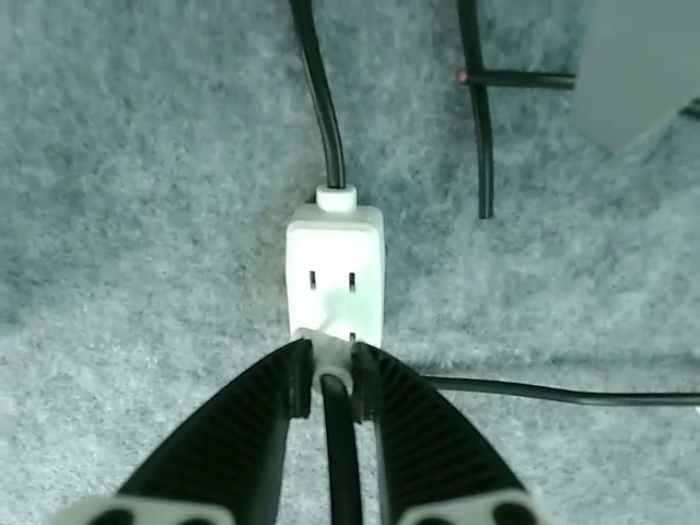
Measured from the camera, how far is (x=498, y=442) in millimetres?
195

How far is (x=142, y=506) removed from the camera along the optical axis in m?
0.071

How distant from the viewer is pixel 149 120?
148 mm

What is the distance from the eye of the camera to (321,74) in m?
0.136

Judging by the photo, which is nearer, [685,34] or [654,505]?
[685,34]

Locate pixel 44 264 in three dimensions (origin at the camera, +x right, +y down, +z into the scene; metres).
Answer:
(-0.111, 0.000, 0.172)

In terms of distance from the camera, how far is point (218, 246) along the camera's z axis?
0.542 feet

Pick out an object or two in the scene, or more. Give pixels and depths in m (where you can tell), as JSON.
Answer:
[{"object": "black cord", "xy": [316, 98]}, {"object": "held plug", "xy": [324, 358], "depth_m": 0.130}, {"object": "white outlet block", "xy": [335, 269], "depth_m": 0.145}]

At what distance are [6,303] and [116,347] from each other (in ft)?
0.137

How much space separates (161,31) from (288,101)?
39 millimetres

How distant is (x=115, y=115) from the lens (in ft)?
0.486

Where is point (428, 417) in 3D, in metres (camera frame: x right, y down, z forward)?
(0.013, 0.030, 0.098)

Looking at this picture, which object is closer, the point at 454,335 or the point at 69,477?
the point at 454,335

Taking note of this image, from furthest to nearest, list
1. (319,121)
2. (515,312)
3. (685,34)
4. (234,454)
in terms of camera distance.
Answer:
1. (515,312)
2. (319,121)
3. (234,454)
4. (685,34)

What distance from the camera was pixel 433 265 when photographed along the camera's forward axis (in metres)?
0.163

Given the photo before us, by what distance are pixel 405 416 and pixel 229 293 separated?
9.4 centimetres

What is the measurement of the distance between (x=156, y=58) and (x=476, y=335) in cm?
13.3

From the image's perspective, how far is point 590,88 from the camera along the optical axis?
0.091 metres
